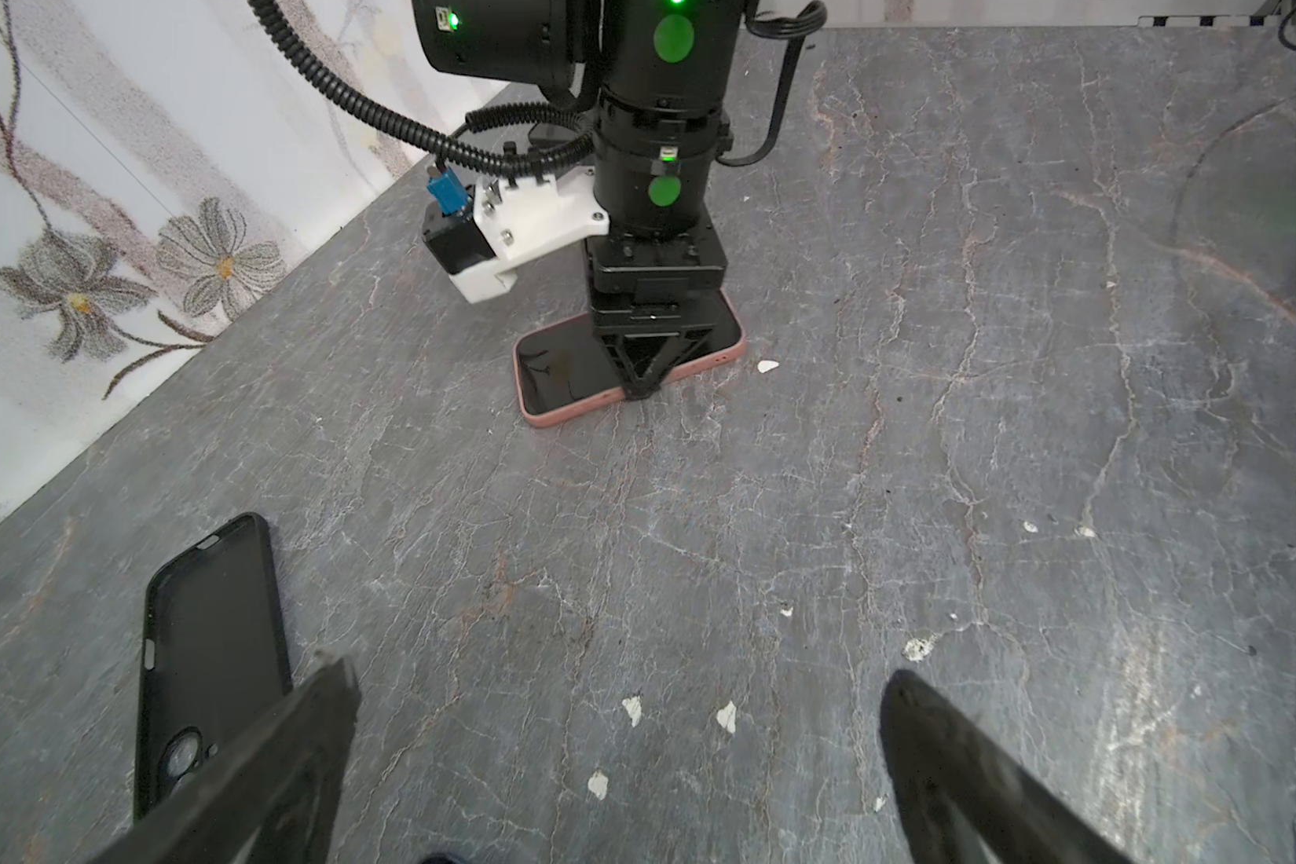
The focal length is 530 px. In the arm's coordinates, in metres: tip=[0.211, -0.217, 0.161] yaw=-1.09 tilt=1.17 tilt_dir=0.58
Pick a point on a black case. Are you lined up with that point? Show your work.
Black case: pixel (213, 657)
Spot straight below the gripper: (707, 780)
Gap right in the image ≈ -0.269 m
Gap up in the image ≈ 0.062 m
Image right, in the arm's axes = (cos(yaw), sin(yaw)) = (cos(-1.09), sin(-1.09)) = (0.462, -0.887)
Image up, in the arm's axes = (-sin(yaw), cos(yaw)) = (0.887, 0.462)
Move = gap right × image right + gap up × image up = -0.269 × (0.462, -0.887) + 0.062 × (0.887, 0.462) = (-0.069, 0.267) m
Target = tip + move = (0.211, -0.217) + (-0.069, 0.267) = (0.142, 0.050) m
Distance to move = √((-0.069)² + 0.267²) = 0.276 m
Lined up (within 0.02 m)? 0.276 ≥ 0.02, so no
